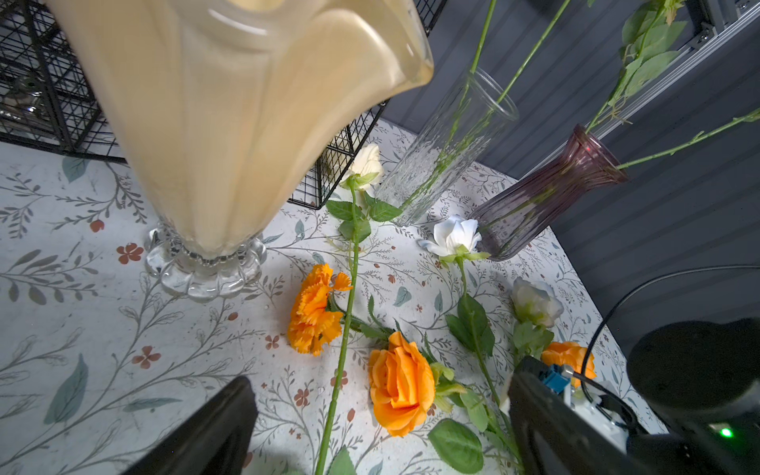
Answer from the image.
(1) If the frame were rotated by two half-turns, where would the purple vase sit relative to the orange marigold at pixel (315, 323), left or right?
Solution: right
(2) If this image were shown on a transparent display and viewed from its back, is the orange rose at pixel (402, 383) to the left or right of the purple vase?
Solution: right
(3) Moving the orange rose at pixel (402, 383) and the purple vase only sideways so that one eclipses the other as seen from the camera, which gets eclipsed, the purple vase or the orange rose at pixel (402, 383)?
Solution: the purple vase
